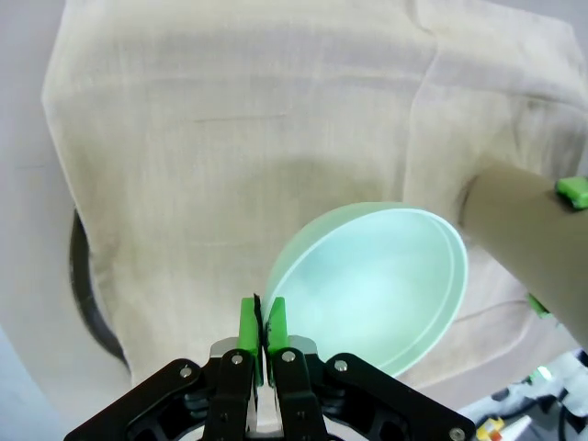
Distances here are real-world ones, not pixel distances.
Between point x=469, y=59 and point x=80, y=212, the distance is 26 centimeters.
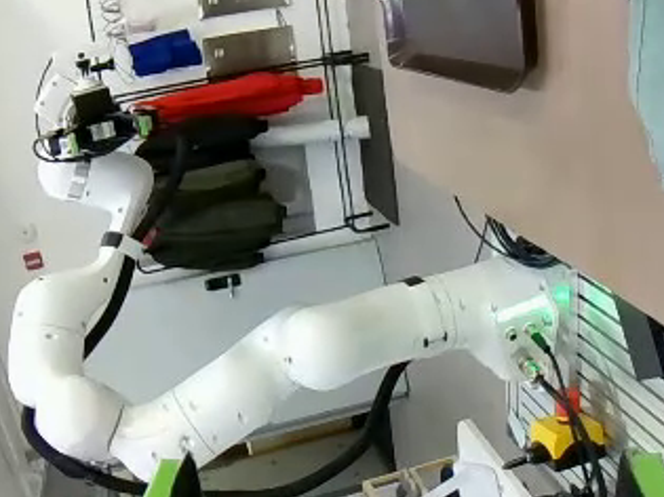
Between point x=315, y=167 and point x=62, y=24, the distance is 168 centimeters.
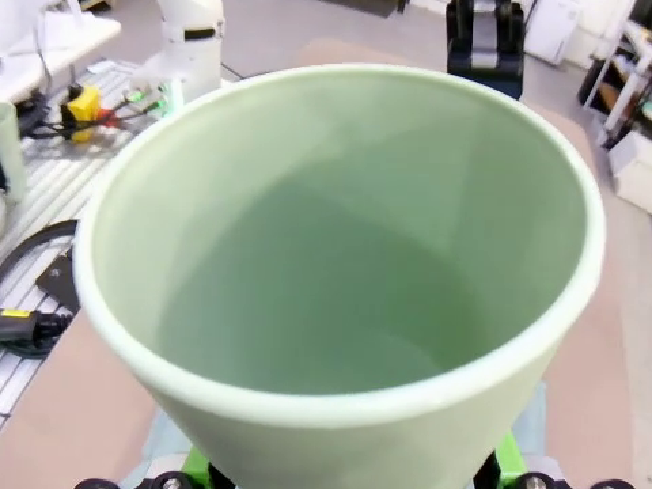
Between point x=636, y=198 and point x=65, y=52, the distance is 269 centimeters.
